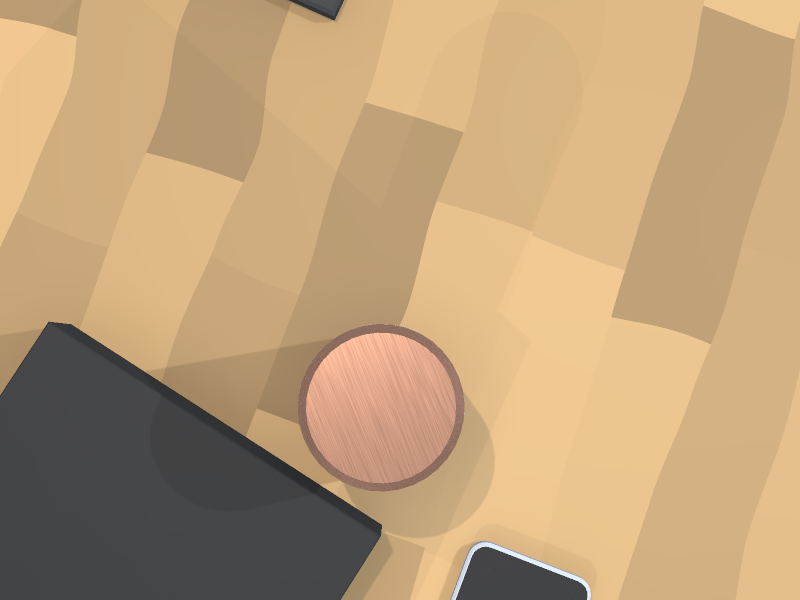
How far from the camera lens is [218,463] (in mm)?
548

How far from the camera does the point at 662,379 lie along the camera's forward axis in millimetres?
590

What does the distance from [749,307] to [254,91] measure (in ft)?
0.97

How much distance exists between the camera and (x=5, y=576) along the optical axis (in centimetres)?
54.5

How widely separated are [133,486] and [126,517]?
1.6 cm

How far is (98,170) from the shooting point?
596 millimetres

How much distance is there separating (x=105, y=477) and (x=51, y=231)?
0.464 feet

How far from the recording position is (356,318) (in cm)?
59.2

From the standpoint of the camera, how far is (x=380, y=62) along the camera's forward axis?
600 mm

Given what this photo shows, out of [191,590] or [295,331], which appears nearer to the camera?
[191,590]

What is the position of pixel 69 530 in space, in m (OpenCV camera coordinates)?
(-0.165, 0.115, 0.546)

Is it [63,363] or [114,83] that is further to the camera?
[114,83]

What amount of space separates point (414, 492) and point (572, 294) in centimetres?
13.7

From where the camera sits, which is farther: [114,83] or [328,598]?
[114,83]

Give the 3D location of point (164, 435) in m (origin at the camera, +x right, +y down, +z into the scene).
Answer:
(-0.118, 0.068, 0.549)

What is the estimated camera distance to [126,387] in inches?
21.65

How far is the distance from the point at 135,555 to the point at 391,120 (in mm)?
265

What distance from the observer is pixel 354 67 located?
1.968 ft

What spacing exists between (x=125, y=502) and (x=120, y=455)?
0.077 ft

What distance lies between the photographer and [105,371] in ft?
1.81

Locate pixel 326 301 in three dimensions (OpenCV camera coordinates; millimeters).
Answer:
(-40, 1, 592)
